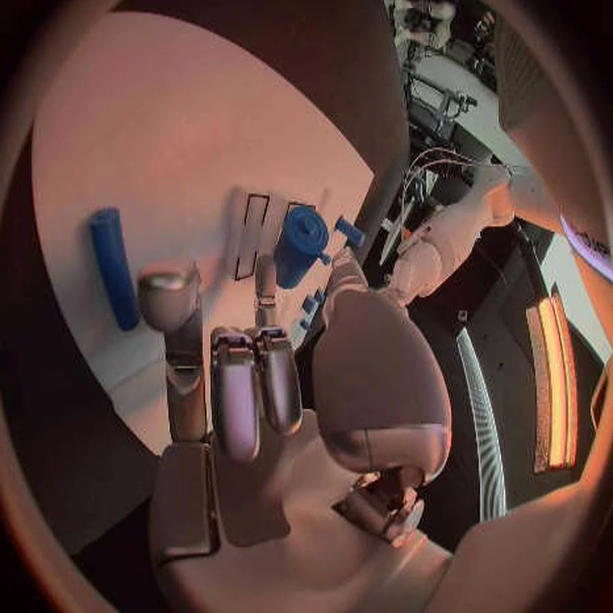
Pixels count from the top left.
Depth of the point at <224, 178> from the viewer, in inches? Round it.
3 inches
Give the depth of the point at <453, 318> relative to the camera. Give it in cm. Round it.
212 centimetres
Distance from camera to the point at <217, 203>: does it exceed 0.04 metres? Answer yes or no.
yes
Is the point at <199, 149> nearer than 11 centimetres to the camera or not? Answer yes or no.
yes
